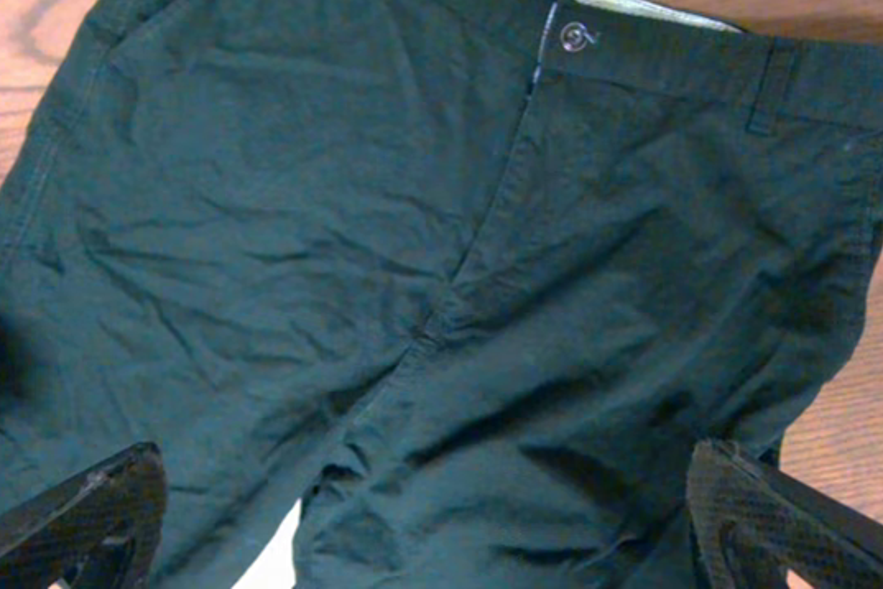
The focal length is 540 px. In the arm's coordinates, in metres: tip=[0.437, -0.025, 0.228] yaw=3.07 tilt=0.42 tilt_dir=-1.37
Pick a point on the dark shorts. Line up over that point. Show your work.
Dark shorts: pixel (383, 277)
Where the gripper would land: (469, 338)
Error right in the picture: about -0.054 m
Error up in the picture: about 0.037 m
Picture right, in the arm's axes = (cos(yaw), sin(yaw)) = (cos(3.07), sin(3.07)) = (-0.997, 0.072)
Picture up, in the arm's axes = (-sin(yaw), cos(yaw)) = (-0.072, -0.997)
Move = error right * picture right + error up * picture up = -0.054 * (-0.997, 0.072) + 0.037 * (-0.072, -0.997) = (0.051, -0.041) m
Target = tip + move = (0.437, -0.025) + (0.051, -0.041) = (0.488, -0.066) m
Distance to move = sqrt(0.051^2 + (-0.041)^2) = 0.065 m
Lined up already (within 0.02 m)? 0.065 >= 0.02, so no
